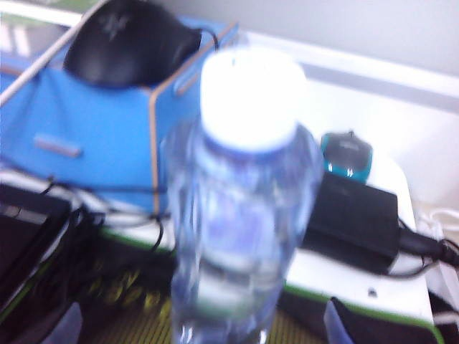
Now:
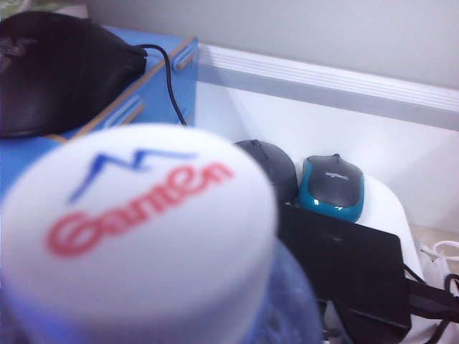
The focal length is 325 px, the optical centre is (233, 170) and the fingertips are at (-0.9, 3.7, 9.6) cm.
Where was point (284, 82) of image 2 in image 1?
[308, 65]
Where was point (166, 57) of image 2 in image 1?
[215, 38]
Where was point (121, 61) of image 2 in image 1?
[185, 39]
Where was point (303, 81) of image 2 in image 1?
[326, 65]
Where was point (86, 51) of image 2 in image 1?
[162, 29]
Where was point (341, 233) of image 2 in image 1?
[348, 188]
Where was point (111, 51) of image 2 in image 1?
[178, 30]
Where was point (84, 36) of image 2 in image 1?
[161, 18]
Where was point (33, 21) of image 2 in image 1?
[123, 4]
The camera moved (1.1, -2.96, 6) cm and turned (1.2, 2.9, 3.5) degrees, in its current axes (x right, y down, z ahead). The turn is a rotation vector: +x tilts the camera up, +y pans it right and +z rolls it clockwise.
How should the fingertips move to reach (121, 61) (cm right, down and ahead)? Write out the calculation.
In image 1: (185, 39)
Lens distortion: small
Corrected for the turn = (185, 39) rotated by (-1.2, -2.9, -3.5) degrees = (161, 49)
Shift in x = 161 - 121 = 40 px
Pixels from centre = 161 - 233 = -72 px
Depth = (focal length * move right - pixels from centre * move ahead) / shift = (325 * 1.1 - (-72) * 6) / 40 = (357.5 - (-432)) / 40 = 789.5 / 40 = 19.7 cm
Right of the camera = (x - centre x) * depth / focal length = (121 - 233) * 19.7 / 325 = -6.8 cm
Down from the camera = (y - centre y) * depth / focal length = (61 - 170) * 19.7 / 325 = -6.6 cm
From the fingertips = (right, down, depth) - fingertips = (-6.8, -6.6, 19.7) - (-0.9, 3.7, 9.6) = (-5.9, -10.3, 10.1) cm
Would the fingertips close on that exact spot? no
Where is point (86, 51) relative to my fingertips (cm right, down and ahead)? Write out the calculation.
In image 1: (162, 29)
Lens distortion: small
Corrected for the turn = (162, 29) rotated by (-1.2, -2.9, -3.5) degrees = (137, 40)
Shift in x = 137 - 86 = 51 px
Pixels from centre = 137 - 233 = -96 px
Depth = (focal length * move right - pixels from centre * move ahead) / shift = (325 * 1.1 - (-96) * 6) / 51 = (357.5 - (-576)) / 51 = 933.5 / 51 = 18.3 cm
Right of the camera = (x - centre x) * depth / focal length = (86 - 233) * 18.3 / 325 = -8.3 cm
Down from the camera = (y - centre y) * depth / focal length = (51 - 170) * 18.3 / 325 = -6.7 cm
From the fingertips = (right, down, depth) - fingertips = (-8.3, -6.7, 18.3) - (-0.9, 3.7, 9.6) = (-7.4, -10.4, 8.7) cm
Would the fingertips close on that exact spot? no
